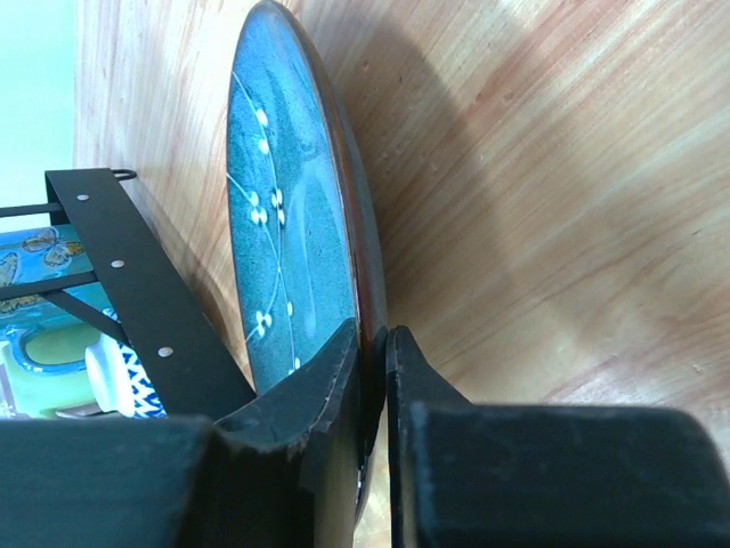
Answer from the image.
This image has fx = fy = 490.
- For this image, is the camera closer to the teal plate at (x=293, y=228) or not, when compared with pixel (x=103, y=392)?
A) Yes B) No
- A) Yes
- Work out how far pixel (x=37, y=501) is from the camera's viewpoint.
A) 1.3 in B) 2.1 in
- A) 1.3 in
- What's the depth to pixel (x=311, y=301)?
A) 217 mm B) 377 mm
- A) 217 mm
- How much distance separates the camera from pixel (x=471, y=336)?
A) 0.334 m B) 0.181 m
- B) 0.181 m
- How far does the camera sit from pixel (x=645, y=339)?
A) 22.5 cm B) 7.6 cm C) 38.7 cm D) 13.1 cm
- D) 13.1 cm
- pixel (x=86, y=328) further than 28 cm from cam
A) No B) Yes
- B) Yes
